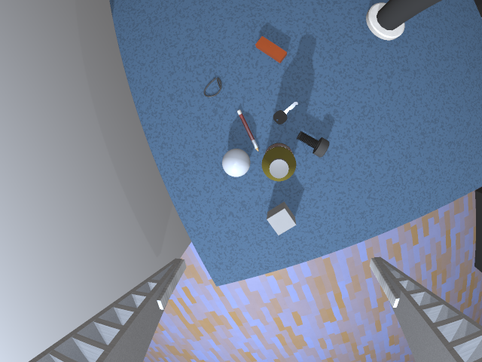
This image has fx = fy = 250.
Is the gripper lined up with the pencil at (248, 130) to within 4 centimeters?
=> no
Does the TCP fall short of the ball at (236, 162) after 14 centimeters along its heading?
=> yes
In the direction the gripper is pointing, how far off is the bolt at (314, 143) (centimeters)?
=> around 37.4 centimeters
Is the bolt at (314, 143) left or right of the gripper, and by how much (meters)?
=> right 0.074 meters
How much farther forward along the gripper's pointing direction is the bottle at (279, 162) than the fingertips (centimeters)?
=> around 26.4 centimeters
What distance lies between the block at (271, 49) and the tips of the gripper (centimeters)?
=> around 44.0 centimeters
